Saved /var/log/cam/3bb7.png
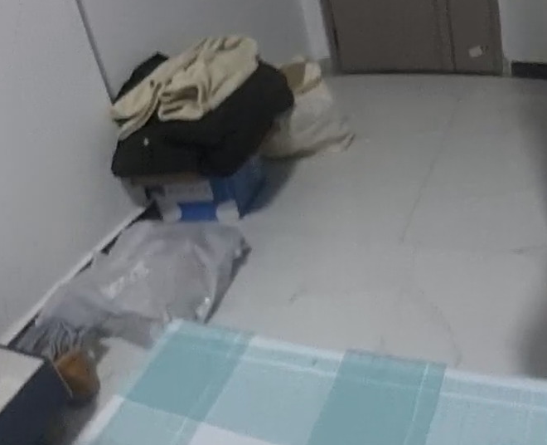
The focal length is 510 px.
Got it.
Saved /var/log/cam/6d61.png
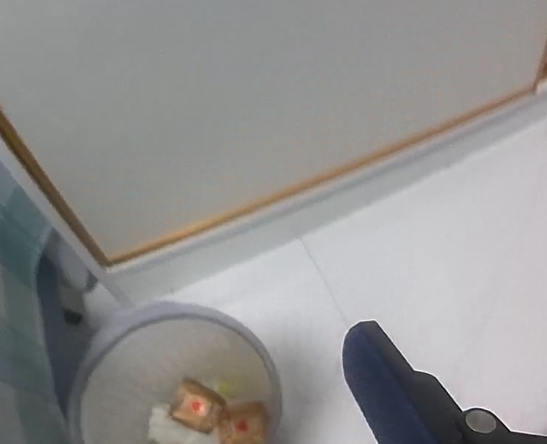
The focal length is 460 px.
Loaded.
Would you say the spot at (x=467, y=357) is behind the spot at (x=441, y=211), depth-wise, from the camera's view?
no

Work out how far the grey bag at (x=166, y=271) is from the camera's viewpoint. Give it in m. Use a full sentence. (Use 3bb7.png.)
Seen from the camera, the grey bag at (x=166, y=271) lies at a depth of 1.031 metres.

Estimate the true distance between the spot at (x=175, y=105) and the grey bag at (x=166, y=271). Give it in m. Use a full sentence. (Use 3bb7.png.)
Measured point to point, the spot at (x=175, y=105) and the grey bag at (x=166, y=271) are 0.399 metres apart.

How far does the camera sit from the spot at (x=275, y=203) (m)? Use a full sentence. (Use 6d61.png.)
The spot at (x=275, y=203) has a depth from the camera of 0.624 metres.

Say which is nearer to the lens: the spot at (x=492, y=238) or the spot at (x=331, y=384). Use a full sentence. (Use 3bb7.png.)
Between the spot at (x=492, y=238) and the spot at (x=331, y=384), the lens is nearest to the spot at (x=331, y=384).

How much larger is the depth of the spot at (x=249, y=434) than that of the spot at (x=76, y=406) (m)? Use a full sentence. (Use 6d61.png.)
The depth gap between the spot at (x=76, y=406) and the farther spot at (x=249, y=434) is 0.149 metres.

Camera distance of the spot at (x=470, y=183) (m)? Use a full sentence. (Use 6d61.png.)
Seen from the camera, the spot at (x=470, y=183) lies at a depth of 0.745 metres.

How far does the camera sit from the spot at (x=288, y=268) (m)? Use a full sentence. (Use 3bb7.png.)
The z-distance from the camera to the spot at (x=288, y=268) is 1.174 metres.

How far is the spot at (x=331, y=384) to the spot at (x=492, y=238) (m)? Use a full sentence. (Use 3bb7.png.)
In the real scene, the spot at (x=331, y=384) and the spot at (x=492, y=238) are separated by 0.923 metres, point to point.

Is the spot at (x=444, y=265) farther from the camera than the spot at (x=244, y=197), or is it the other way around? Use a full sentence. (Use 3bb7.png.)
For the spot at (x=444, y=265) versus the spot at (x=244, y=197), the deeper object is the spot at (x=244, y=197).

